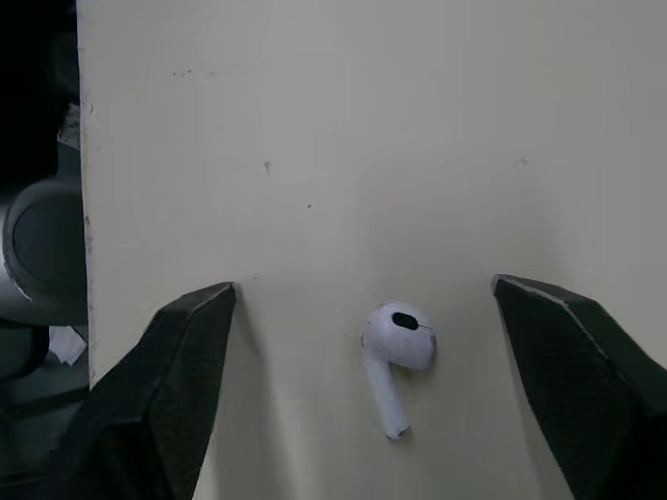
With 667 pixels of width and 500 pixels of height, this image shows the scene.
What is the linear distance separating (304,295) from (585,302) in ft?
0.206

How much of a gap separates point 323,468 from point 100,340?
0.231ft

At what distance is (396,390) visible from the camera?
0.327ft

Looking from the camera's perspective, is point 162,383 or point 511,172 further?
point 511,172

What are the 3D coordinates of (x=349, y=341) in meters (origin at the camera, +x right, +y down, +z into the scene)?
(0.003, 0.022, 0.103)

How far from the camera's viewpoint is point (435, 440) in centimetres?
9.7

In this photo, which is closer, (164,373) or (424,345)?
(164,373)

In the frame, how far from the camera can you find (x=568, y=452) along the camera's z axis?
0.073 m

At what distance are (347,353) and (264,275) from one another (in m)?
0.030

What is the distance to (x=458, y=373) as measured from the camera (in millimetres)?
99

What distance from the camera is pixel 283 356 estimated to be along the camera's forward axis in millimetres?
104

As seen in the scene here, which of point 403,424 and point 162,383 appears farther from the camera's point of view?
point 403,424

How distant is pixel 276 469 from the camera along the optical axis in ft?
0.331

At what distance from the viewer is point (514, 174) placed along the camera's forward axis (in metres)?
0.108

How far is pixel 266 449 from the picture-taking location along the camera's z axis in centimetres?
10.2

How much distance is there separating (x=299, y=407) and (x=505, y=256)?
0.216 feet

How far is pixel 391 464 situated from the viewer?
98 mm

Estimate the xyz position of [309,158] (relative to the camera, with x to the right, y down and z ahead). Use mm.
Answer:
(-7, -26, 110)

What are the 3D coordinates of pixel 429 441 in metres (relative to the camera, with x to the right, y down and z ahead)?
(0.023, 0.046, 0.098)

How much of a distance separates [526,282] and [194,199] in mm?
86
